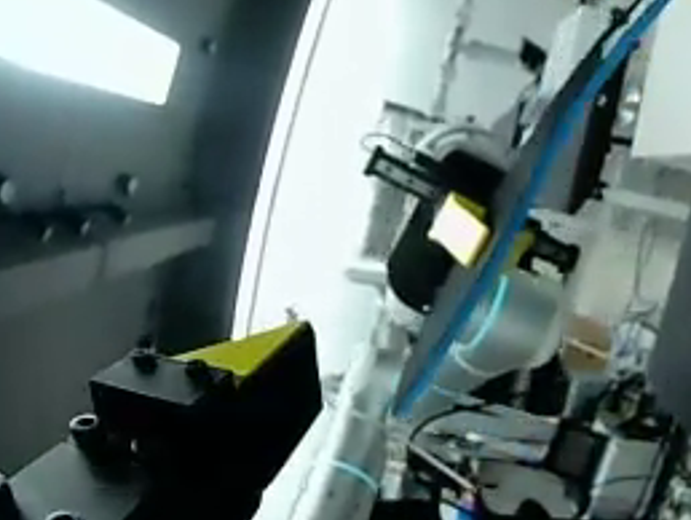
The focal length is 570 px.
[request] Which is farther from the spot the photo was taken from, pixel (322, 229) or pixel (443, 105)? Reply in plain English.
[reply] Pixel (322, 229), I'd say.
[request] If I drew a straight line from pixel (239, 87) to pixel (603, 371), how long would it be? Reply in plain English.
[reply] The distance is about 3.96 m.
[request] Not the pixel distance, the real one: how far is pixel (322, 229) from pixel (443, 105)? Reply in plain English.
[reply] roughly 1.64 m
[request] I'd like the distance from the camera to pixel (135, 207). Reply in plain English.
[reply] I'd say 4.40 m.
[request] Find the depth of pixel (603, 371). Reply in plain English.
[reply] Depth: 2.60 m.
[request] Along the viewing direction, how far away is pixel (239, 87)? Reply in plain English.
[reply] Maybe 5.05 m.
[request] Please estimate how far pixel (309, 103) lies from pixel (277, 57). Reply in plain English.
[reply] Approximately 0.52 m.
